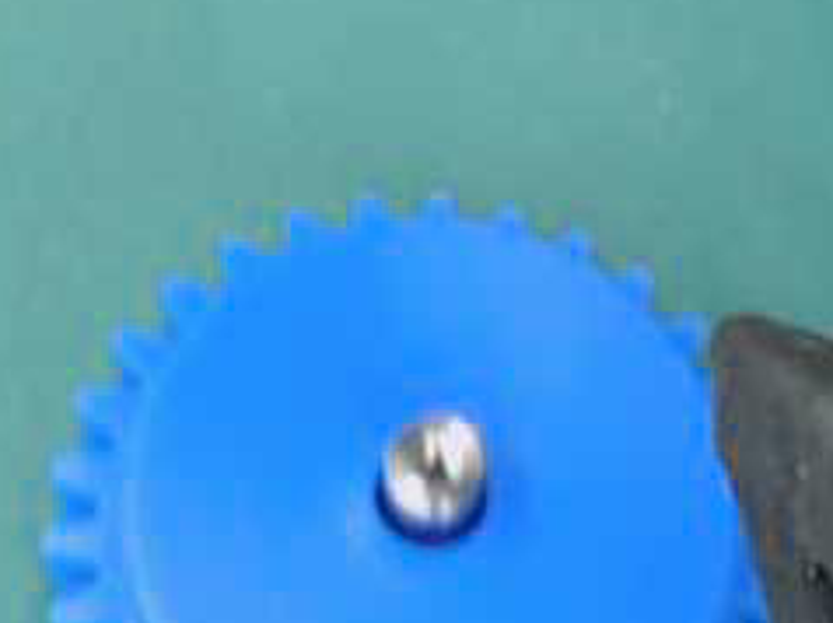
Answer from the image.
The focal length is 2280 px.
What distance separates the shaft near <432, 456> from the camera in centimetres? 26.5
Judging by the image, how wide do you think the shaft near <432, 456> is in centimetres? 1.2
